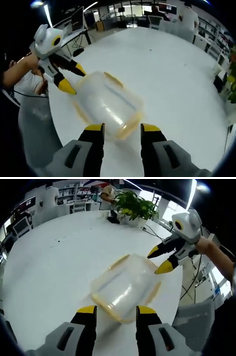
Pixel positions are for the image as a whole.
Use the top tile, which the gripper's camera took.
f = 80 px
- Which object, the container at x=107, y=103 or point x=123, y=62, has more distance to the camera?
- That's point x=123, y=62.
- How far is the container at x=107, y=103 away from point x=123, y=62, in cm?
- Around 19.2 cm, point to point.
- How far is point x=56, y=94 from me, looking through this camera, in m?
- Estimated at 0.291 m.
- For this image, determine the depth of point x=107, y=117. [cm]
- Roughly 20.3 cm from the viewpoint.
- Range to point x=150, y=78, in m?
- 0.257 m from the camera.
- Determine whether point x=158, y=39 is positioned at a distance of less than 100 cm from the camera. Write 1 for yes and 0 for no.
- 1
